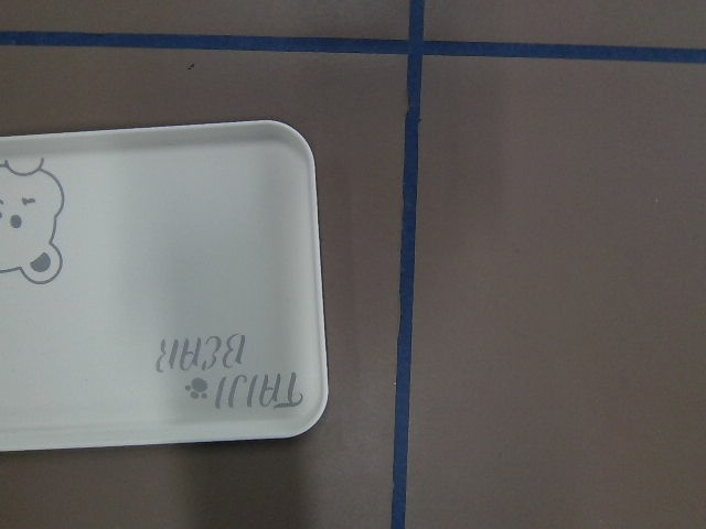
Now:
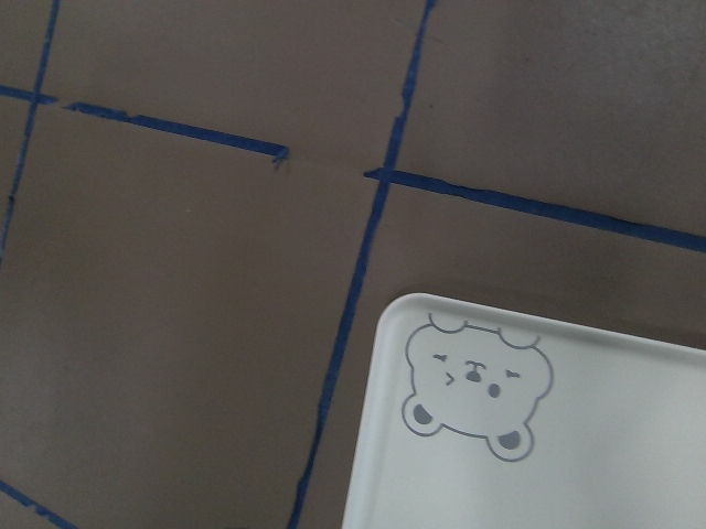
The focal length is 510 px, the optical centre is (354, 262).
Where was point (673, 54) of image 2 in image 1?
out of view
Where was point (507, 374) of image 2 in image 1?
[24, 202]
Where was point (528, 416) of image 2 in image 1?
[51, 234]
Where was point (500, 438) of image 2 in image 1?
[32, 264]
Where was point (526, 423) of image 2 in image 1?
[51, 242]
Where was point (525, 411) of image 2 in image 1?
[48, 231]
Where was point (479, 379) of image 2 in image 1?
[1, 215]
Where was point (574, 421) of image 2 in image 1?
[90, 227]
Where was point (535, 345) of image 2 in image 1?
[41, 167]
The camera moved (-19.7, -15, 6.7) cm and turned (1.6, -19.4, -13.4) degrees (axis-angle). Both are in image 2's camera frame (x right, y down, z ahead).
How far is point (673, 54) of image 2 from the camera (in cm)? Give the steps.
Same point in image 1: out of view, so can't triangulate
Depth by eye ≈ 33.5 cm
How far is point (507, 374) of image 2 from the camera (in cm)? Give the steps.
Same point in image 1: (24, 202)
Lens distortion: small
With the camera's turn undone = (24, 202) rotated by (-1.6, 19.4, 13.4) degrees = (248, 177)
Parallax in x = 248 - 507 = -259 px
Pixels from centre = 248 - 354 = -106 px
Depth = (focal length · move right - pixels from centre · move ahead) / parallax = (510 · (-19.7) - (-106) · 6.7) / (-259) = (-10047 - (-710.2)) / (-259) = -9336.8 / (-259) = 36.0 cm
